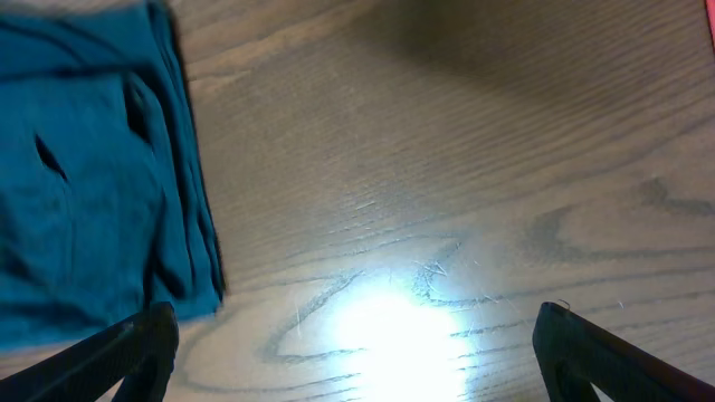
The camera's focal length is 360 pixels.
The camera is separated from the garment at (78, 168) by 32.9 centimeters.
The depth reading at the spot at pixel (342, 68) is 27.9 centimeters.
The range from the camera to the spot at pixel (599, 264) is 25.3 centimeters.
